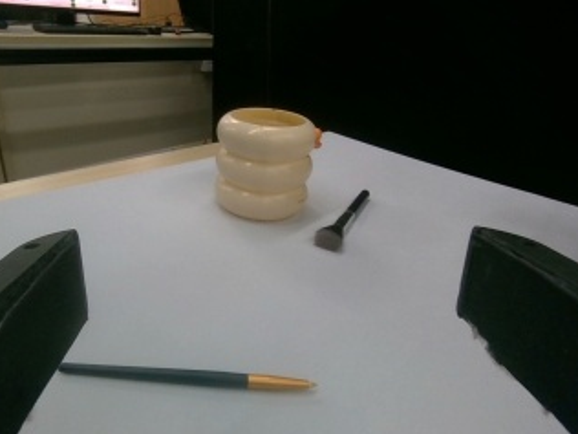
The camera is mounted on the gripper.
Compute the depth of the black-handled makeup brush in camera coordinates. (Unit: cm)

Its depth is about 40.3 centimeters.

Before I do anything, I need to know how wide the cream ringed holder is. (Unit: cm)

That'd be about 9.7 centimeters.

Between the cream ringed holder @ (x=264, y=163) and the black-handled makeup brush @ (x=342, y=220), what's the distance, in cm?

That's roughly 10.0 centimeters.

